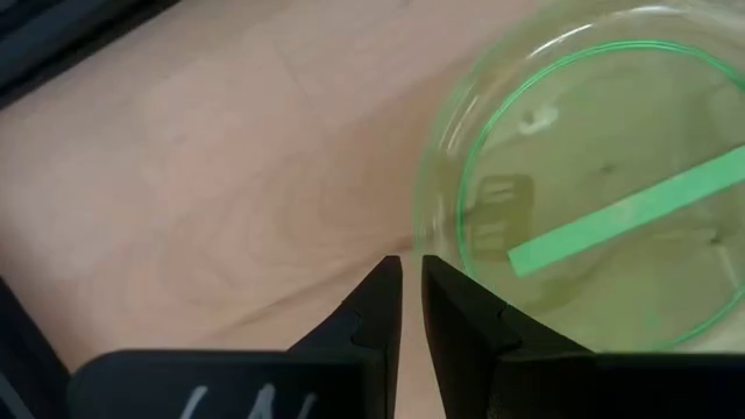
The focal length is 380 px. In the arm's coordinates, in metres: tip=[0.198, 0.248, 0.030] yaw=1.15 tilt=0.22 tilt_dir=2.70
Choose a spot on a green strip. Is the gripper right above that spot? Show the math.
Green strip: at (715, 175)
Spot straight below the gripper: (403, 255)
Gap right in the image ≈ 0.111 m
Gap up in the image ≈ 0.028 m
Image right, in the arm's axes = (cos(yaw), sin(yaw)) = (cos(1.15), sin(1.15)) = (0.408, 0.913)
Image up, in the arm's axes = (-sin(yaw), cos(yaw)) = (-0.913, 0.408)
Move = gap right · image right + gap up · image up = 0.111 · (0.408, 0.913) + 0.028 · (-0.913, 0.408) = (0.020, 0.113) m
New position = tip + move = (0.198, 0.248) + (0.020, 0.113) = (0.218, 0.361) m
Distance to move = √(0.020² + 0.113²) = 0.115 m
Lined up (within 0.02 m)? 0.115 ≥ 0.02, so no
